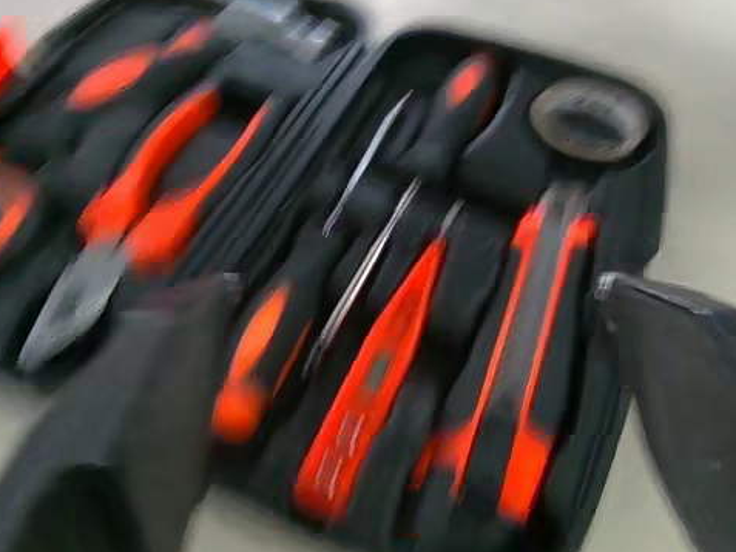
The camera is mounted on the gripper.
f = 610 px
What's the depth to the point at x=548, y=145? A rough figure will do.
264 mm
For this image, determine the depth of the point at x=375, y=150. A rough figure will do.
267 mm
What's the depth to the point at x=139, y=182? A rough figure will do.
241 mm
